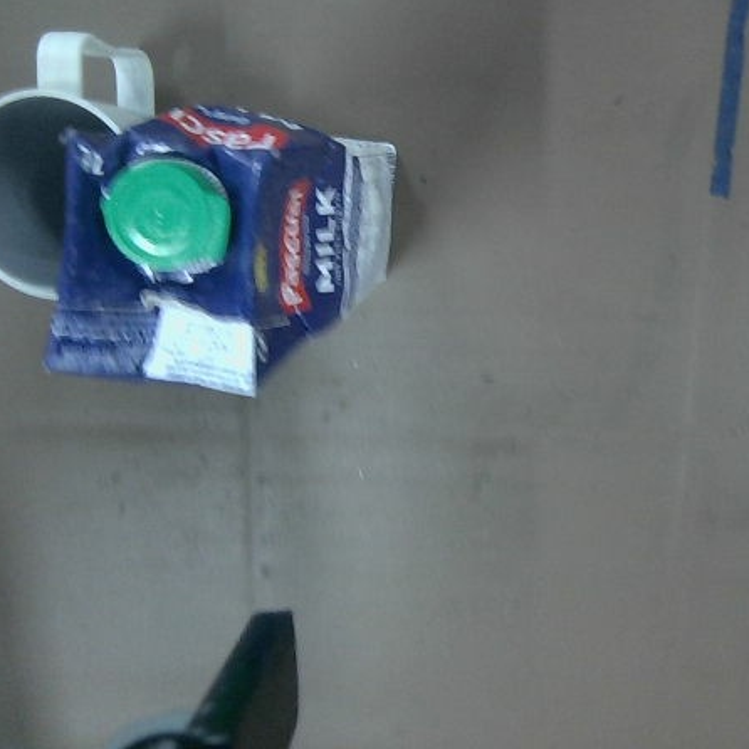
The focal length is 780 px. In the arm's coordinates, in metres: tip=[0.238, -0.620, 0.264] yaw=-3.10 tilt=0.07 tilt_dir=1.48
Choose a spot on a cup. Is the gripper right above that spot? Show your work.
Cup: pixel (5, 173)
Where the gripper would land: (500, 369)
Error right in the image ≈ -0.214 m
Error up in the image ≈ 0.106 m
Image right, in the arm's axes = (cos(yaw), sin(yaw)) = (cos(-3.10), sin(-3.10)) = (-0.999, -0.042)
Image up, in the arm's axes = (-sin(yaw), cos(yaw)) = (0.042, -0.999)
Move = error right × image right + error up × image up = -0.214 × (-0.999, -0.042) + 0.106 × (0.042, -0.999) = (0.218, -0.097) m
New position = tip + move = (0.238, -0.620) + (0.218, -0.097) = (0.456, -0.717) m
Length of the move = √(0.218² + (-0.097)²) = 0.239 m
Lined up (within 0.02 m)? 0.239 ≥ 0.02, so no
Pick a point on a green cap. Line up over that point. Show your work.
Green cap: pixel (167, 210)
Where the gripper would land: (500, 369)
Error right in the image ≈ -0.087 m
Error up in the image ≈ 0.087 m
Image right, in the arm's axes = (cos(yaw), sin(yaw)) = (cos(-3.10), sin(-3.10)) = (-0.999, -0.042)
Image up, in the arm's axes = (-sin(yaw), cos(yaw)) = (0.042, -0.999)
Move = error right × image right + error up × image up = -0.087 × (-0.999, -0.042) + 0.087 × (0.042, -0.999) = (0.091, -0.083) m
New position = tip + move = (0.238, -0.620) + (0.091, -0.083) = (0.329, -0.703) m
Length of the move = √(0.091² + (-0.083)²) = 0.123 m
Already lined up (within 0.02 m)? 0.123 ≥ 0.02, so no
